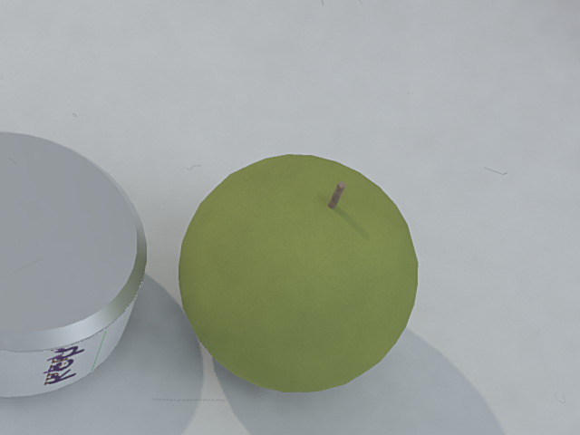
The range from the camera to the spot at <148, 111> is fifty-eight centimetres.
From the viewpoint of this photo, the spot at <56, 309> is forty-seven centimetres away.
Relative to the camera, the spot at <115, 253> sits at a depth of forty-nine centimetres.
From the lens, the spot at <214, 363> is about fifty-one centimetres away.
